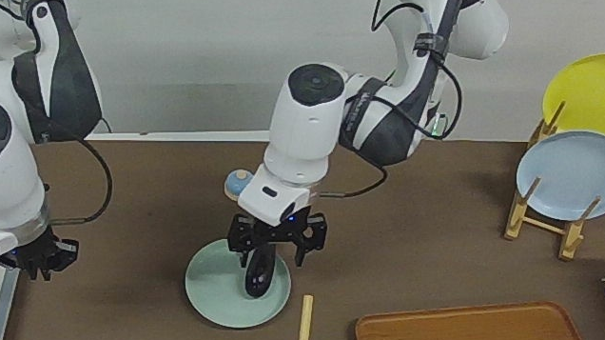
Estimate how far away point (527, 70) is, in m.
1.884
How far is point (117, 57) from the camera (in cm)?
178.0
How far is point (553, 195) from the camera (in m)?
1.099
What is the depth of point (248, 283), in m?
1.006
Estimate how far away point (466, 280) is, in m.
1.046
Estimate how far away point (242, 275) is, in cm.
103.5
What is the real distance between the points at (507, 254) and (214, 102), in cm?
115.0
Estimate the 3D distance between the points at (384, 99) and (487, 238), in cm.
48.4
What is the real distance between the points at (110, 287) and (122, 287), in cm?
2.0
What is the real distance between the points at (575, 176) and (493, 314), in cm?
30.9
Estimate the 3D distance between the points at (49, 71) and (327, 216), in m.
0.642
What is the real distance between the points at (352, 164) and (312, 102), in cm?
54.5
